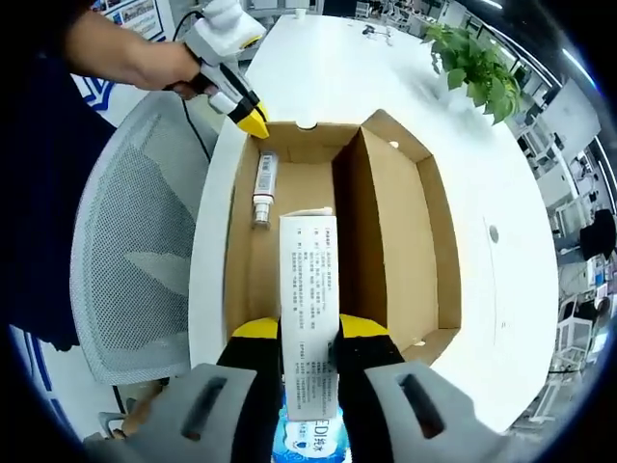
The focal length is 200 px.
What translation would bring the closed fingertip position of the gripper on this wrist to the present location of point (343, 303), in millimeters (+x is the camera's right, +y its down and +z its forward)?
(35, 46, 131)

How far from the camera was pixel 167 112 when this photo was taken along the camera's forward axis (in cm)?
24.0

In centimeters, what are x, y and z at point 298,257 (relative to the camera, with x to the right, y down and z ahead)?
(-0.5, 1.3, 9.5)

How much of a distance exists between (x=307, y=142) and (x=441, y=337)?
1.103ft

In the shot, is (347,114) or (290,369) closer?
(290,369)

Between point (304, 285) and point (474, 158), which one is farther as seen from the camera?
point (474, 158)

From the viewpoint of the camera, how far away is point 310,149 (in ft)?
0.981

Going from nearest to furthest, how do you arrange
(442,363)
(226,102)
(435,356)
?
(435,356) < (226,102) < (442,363)

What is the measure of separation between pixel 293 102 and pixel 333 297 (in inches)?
17.19

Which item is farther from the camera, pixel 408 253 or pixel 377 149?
pixel 377 149

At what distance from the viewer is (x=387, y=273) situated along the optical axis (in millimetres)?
189

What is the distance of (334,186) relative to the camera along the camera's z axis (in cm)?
31.9

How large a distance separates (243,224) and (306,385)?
0.199m

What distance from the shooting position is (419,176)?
0.319 metres

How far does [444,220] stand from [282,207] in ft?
0.855

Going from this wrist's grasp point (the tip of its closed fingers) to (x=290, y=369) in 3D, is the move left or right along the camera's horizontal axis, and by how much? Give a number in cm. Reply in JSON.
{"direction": "left", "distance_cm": 2.0}

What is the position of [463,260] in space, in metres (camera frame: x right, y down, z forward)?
(0.286, 0.060, 0.295)

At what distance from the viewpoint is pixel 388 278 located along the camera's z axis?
18.7cm

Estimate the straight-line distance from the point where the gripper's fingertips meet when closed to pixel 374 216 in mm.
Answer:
129

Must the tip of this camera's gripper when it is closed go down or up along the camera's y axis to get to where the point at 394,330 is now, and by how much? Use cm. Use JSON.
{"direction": "down", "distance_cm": 4.7}

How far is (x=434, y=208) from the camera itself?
296 millimetres

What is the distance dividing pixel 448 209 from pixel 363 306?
8.20 inches

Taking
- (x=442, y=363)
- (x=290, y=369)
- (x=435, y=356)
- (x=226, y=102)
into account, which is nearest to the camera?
(x=290, y=369)

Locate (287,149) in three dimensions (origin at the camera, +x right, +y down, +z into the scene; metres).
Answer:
(-0.033, -0.123, 0.297)

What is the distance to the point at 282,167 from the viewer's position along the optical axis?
0.325m

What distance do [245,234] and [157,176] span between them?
0.605ft

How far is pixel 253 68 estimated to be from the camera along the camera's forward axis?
0.451 metres
